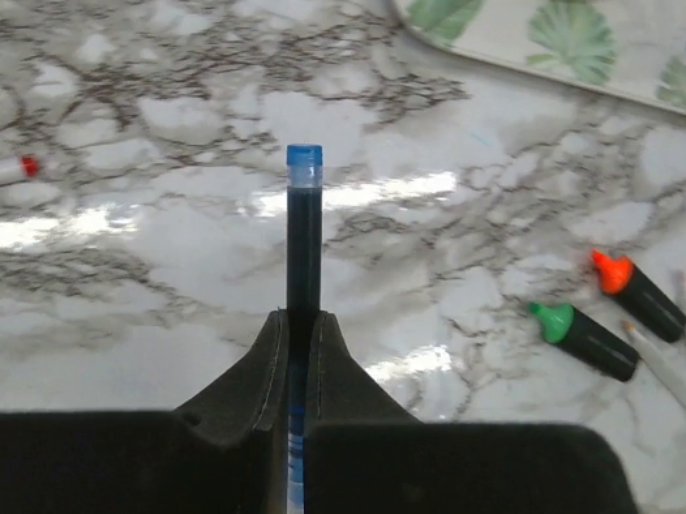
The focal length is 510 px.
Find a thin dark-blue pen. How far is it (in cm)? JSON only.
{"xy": [303, 155], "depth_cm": 13.2}
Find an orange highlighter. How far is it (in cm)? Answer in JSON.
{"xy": [625, 282], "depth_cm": 32.3}
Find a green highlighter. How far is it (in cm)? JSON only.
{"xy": [569, 330], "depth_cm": 30.6}
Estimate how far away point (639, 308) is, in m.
0.331
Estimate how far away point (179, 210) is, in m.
0.245
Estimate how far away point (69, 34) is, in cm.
22.9
